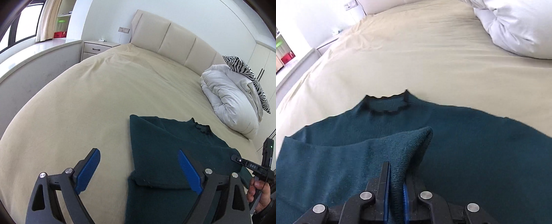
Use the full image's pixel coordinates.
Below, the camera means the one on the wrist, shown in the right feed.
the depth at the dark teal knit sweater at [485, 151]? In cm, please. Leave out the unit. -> 16
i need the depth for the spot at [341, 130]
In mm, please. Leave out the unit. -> 235
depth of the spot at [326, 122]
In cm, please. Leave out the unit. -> 26
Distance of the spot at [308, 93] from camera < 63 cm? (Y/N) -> Y.
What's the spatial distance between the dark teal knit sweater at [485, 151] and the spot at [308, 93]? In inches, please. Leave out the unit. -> 19
